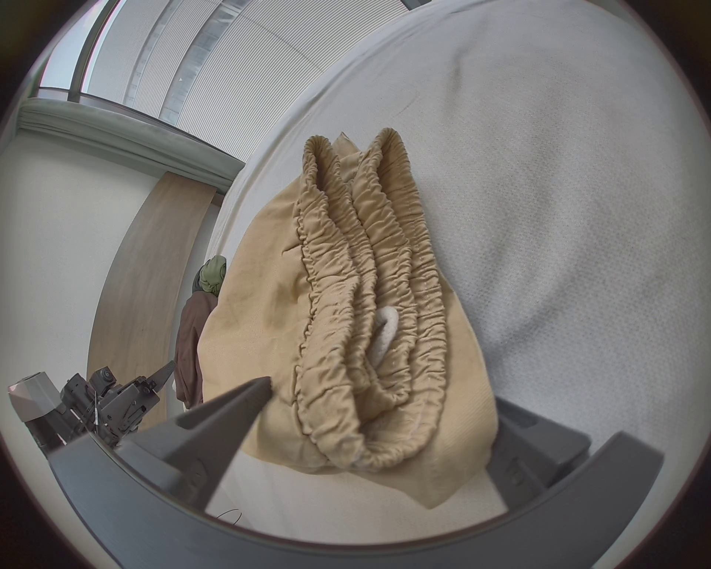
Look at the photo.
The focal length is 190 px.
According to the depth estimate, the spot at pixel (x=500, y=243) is 7 cm from the camera.
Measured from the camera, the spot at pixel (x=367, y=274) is 9 cm away.
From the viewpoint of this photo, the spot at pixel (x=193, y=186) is 94 cm away.
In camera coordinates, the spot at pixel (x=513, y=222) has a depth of 6 cm.
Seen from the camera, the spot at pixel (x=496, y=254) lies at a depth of 7 cm.
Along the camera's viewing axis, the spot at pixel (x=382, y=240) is 9 cm out.
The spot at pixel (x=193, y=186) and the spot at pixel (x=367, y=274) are 151 cm apart.
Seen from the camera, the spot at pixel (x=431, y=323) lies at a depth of 8 cm.
